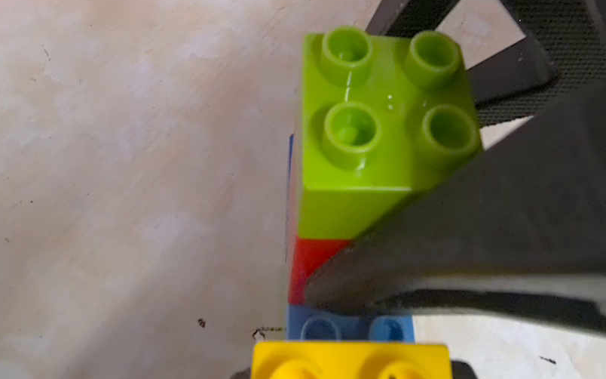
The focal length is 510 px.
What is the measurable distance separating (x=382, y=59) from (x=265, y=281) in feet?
0.391

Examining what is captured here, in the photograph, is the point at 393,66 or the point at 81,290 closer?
the point at 393,66

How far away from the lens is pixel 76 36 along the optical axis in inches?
9.35

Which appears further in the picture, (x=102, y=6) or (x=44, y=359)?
(x=102, y=6)

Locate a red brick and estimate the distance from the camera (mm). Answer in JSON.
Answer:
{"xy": [310, 263], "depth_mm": 106}

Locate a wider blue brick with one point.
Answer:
(347, 328)

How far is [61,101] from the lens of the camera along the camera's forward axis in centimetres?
22.0

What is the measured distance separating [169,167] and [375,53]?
139 millimetres

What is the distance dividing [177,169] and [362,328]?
0.377 feet

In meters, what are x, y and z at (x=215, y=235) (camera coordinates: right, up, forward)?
(-0.032, -0.015, 0.199)

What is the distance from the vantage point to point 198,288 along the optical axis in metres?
0.189

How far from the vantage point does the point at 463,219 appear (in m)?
0.068

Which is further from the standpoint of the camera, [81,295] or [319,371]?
[81,295]

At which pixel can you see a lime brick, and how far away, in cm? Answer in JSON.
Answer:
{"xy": [381, 120], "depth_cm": 8.4}

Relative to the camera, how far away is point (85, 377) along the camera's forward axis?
0.174 meters

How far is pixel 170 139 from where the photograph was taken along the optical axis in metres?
0.216

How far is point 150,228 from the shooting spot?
19.8 centimetres

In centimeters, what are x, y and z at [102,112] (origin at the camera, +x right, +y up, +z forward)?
(-8.4, 3.2, 22.0)

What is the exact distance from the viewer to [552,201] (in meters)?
0.055

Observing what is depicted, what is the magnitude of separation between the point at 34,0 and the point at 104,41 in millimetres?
42
